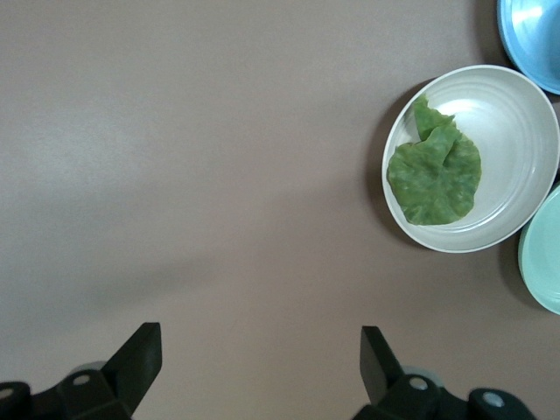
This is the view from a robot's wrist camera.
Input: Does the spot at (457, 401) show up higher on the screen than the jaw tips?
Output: No
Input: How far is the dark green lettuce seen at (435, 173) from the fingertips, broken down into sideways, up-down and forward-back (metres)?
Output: Right by 0.174 m, up by 0.088 m, forward by 0.208 m
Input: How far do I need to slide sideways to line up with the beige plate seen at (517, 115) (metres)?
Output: Right by 0.263 m
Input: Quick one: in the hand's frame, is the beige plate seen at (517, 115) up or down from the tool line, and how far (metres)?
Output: Up by 0.151 m
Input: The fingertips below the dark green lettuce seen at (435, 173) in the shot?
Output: Yes
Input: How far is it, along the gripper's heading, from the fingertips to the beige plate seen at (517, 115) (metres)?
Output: 0.213 m
